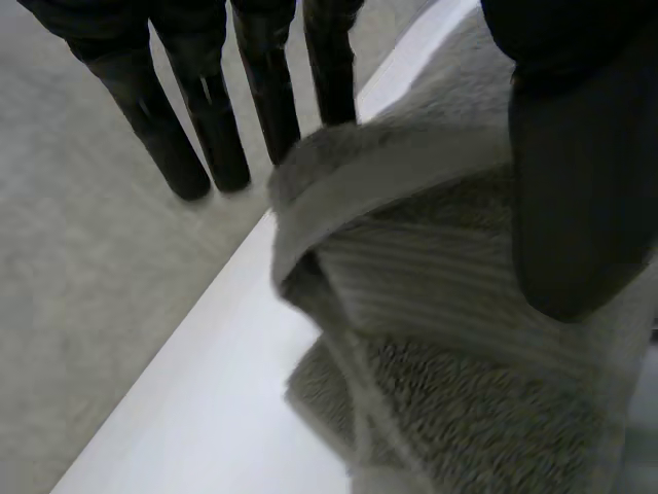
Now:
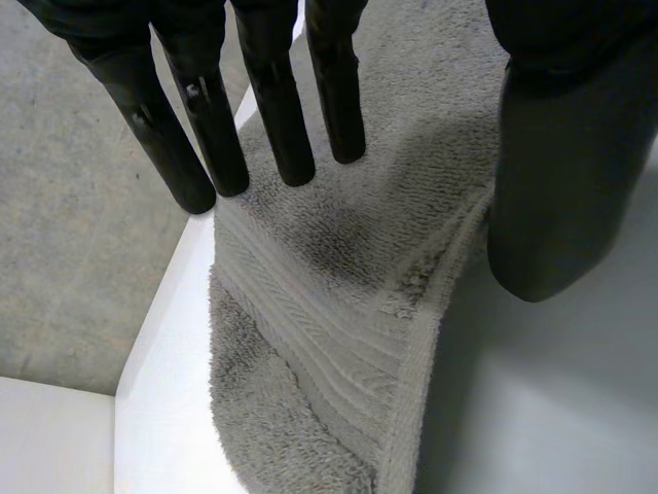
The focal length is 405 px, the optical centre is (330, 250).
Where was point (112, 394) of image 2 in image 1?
out of view
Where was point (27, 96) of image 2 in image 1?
out of view
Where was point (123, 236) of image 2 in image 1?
[18, 423]
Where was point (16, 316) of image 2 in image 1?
out of view
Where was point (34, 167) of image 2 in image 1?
out of view
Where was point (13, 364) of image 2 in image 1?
out of view
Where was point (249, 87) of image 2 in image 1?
[232, 258]
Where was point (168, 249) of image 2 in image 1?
[76, 445]
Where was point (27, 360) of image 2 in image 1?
out of view
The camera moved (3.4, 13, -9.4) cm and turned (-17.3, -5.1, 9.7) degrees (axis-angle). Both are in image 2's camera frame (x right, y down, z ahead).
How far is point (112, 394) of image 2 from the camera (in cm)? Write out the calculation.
Match in image 1: out of view, so can't triangulate
Depth by eye ≈ 68.5 cm
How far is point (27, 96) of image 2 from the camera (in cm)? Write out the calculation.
Match in image 1: out of view, so can't triangulate
Depth by eye ≈ 56.6 cm
